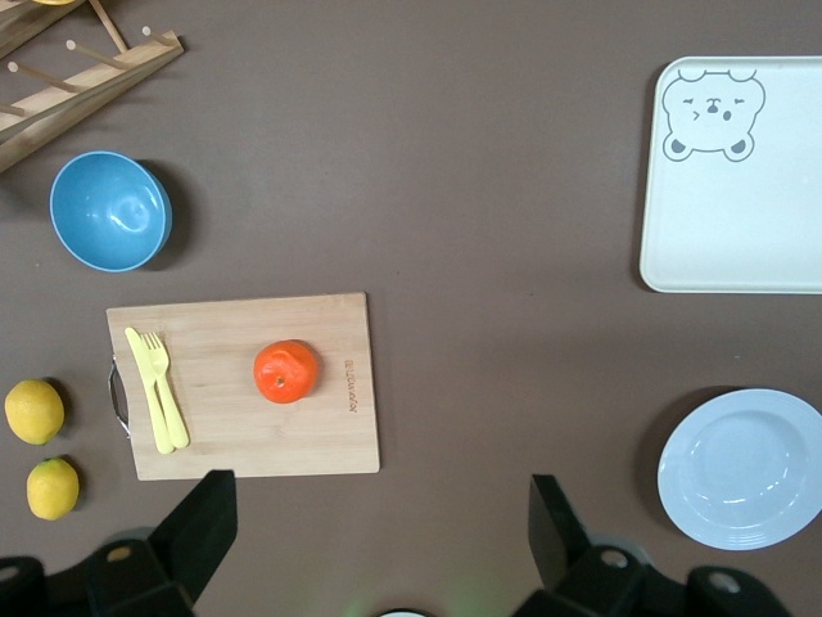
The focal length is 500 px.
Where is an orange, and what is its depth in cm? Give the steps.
Pixel: (287, 366)
Endpoints: (253, 372), (317, 372)
Size in pixels = 317 - 253 = 64 px
Real size ≈ 7.4 cm
Distance from the camera = focal length · real size / size in pixels = 500 · 7.4 / 64 = 57.8 cm
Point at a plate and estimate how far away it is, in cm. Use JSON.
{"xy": [740, 463], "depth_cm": 64.9}
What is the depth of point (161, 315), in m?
0.625
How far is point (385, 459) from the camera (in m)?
0.665
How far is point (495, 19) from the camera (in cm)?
56.1
